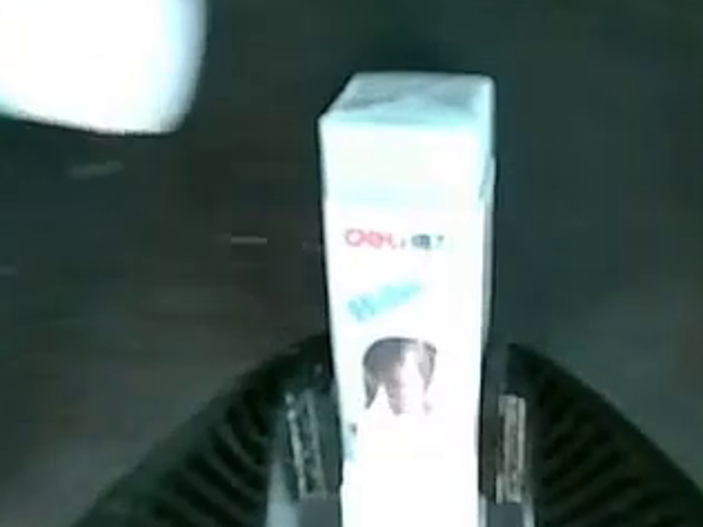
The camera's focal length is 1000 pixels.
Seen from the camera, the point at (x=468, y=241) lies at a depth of 116 millimeters.
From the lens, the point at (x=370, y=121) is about 111 millimeters away.
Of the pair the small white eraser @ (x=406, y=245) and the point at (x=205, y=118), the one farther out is the point at (x=205, y=118).
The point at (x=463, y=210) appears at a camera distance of 114 millimeters.
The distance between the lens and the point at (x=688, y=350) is 145 millimeters.
